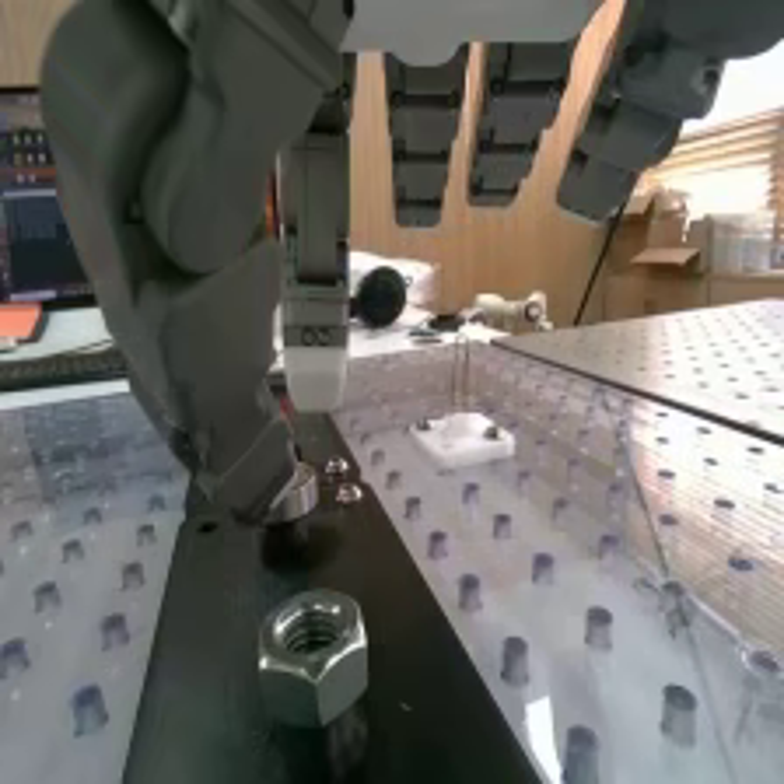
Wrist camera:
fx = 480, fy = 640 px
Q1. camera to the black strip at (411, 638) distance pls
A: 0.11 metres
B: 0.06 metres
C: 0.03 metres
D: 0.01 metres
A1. A

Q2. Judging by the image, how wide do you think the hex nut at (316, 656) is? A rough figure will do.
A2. 0.02 metres

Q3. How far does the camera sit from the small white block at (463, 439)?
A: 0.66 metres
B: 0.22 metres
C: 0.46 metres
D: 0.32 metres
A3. B

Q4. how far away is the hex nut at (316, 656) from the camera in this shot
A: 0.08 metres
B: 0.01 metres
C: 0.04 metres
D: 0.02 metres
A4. A

